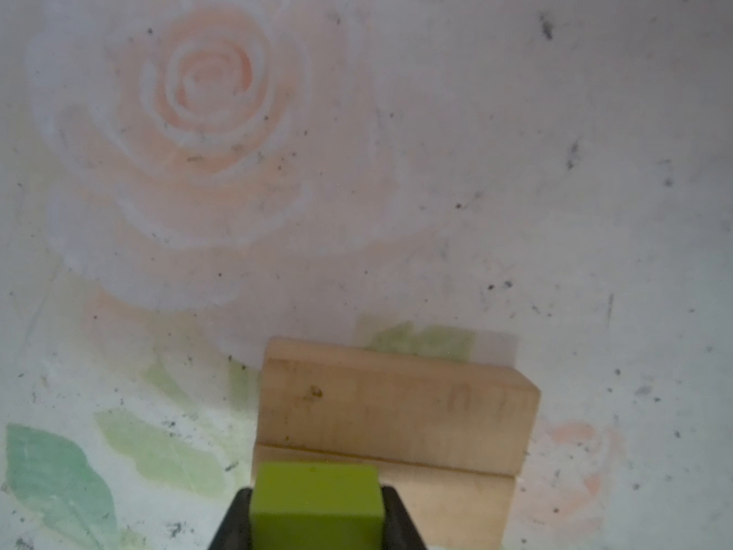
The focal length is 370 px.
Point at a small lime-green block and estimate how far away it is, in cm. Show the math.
Pixel: (317, 513)
Edge pixels: (251, 535), (381, 535)
Span in the image = 381 − 251 = 130 px
True span ≈ 2.7 cm
Depth = focal length × true span ÷ span in the image = 370 × 2.7 ÷ 130 = 7.7 cm
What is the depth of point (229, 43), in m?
0.10
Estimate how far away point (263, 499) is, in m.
0.08
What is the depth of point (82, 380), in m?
0.12
